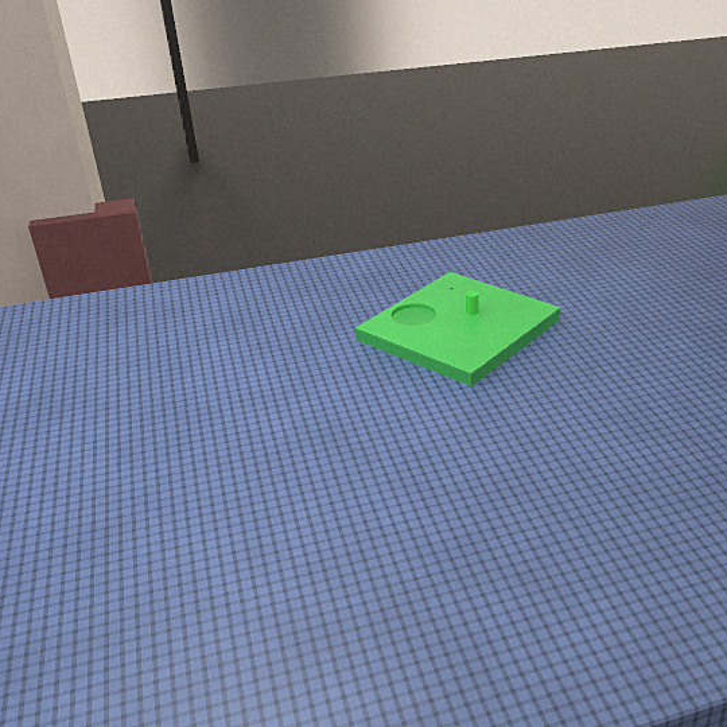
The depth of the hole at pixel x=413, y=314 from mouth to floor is 0.5 centimeters.
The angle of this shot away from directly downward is 58 degrees.
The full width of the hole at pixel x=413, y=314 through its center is 4.7 centimeters.
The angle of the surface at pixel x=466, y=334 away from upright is 90 degrees.
